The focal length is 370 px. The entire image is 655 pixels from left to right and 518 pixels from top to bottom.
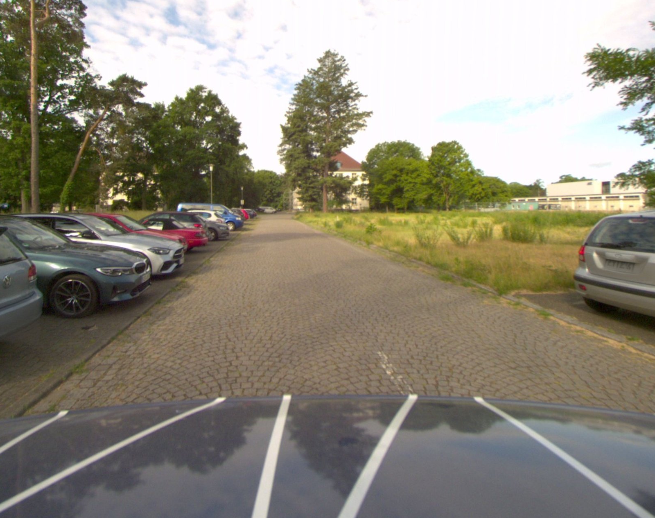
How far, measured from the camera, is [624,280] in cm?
501

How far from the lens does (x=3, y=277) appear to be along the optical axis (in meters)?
3.38

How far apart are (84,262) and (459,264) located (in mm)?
8474

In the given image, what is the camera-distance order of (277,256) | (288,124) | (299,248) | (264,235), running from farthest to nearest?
(288,124) > (264,235) > (299,248) > (277,256)

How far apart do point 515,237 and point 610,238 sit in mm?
10036

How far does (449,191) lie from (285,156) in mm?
27955

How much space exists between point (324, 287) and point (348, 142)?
58986 mm

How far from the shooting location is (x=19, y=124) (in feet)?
121

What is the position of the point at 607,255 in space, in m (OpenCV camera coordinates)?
(3.82, -0.08, 5.67)

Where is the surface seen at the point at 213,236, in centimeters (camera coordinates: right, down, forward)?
(-564, -109, 1762)

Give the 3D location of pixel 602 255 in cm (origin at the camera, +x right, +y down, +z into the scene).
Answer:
(361, -8, 546)

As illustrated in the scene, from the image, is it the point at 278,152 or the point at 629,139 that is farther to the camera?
the point at 278,152

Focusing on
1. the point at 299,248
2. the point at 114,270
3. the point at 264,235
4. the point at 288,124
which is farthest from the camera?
the point at 288,124

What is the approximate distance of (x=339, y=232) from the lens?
2296 cm

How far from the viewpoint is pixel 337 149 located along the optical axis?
60327mm

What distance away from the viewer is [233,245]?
1708 centimetres

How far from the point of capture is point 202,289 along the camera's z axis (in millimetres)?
7881

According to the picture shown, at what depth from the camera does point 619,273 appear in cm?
512

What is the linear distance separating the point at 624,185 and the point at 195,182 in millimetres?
67817

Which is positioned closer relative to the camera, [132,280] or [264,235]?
[132,280]

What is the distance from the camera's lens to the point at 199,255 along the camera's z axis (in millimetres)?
13139

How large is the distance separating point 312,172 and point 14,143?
43.6m

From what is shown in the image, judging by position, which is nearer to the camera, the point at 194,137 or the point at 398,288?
the point at 398,288
